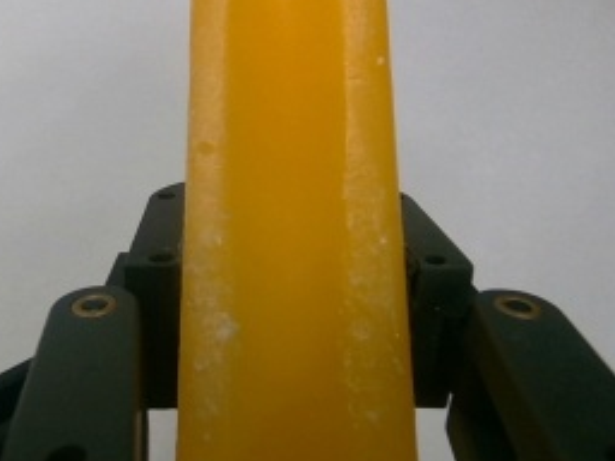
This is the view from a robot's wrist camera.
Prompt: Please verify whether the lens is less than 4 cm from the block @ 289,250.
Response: No

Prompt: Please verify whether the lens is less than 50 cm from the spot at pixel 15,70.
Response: Yes

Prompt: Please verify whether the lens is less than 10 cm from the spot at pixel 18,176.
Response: No

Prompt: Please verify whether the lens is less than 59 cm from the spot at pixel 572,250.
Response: Yes

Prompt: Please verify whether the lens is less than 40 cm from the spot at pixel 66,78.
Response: Yes

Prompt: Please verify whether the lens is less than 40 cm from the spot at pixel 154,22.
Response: Yes

